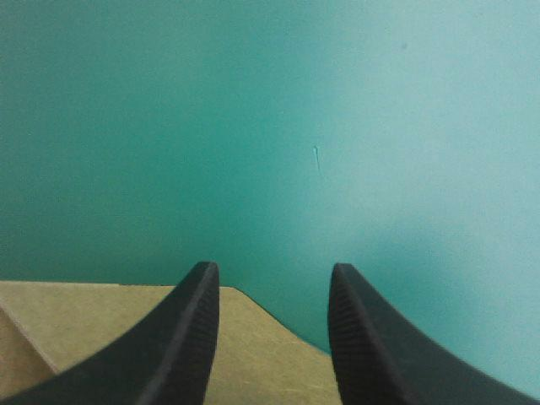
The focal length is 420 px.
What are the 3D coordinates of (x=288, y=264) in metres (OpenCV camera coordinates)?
(0.013, 0.055, 0.280)

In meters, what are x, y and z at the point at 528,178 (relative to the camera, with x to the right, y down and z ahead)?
(0.148, -0.003, 0.241)

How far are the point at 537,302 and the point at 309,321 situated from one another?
13.0 cm

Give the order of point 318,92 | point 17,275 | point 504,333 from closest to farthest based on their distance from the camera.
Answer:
point 504,333
point 318,92
point 17,275

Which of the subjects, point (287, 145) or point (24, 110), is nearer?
point (287, 145)

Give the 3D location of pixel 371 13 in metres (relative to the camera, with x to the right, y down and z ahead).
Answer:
(0.070, -0.115, 0.285)

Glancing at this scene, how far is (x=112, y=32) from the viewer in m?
0.36

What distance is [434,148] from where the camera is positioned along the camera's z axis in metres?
0.26

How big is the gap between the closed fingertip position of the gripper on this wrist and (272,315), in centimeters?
16.5

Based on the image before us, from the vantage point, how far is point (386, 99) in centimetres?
27.4

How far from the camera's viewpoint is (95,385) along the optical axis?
63 millimetres

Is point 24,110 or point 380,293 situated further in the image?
point 24,110

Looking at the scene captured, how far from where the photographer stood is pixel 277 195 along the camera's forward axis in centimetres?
28.9

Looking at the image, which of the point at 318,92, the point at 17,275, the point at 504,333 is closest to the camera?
the point at 504,333

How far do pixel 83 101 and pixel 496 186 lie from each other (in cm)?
31.8

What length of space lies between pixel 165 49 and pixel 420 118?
8.03 inches

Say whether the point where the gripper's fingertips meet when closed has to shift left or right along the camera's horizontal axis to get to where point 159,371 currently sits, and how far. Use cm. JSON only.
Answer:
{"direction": "left", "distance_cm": 1.9}

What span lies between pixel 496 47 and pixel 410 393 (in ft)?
0.83

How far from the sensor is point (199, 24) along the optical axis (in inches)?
13.00

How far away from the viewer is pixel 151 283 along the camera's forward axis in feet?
1.02

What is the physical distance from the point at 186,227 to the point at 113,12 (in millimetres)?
199

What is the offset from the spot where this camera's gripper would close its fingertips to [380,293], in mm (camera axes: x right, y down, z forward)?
(68, 36, 136)

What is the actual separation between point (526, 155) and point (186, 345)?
9.22 inches

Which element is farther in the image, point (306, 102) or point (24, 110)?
point (24, 110)

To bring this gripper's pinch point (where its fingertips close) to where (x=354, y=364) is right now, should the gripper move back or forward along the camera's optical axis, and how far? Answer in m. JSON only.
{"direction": "back", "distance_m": 0.029}

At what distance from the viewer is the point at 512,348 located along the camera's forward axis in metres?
0.23

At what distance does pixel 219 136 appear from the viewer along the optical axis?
310 millimetres
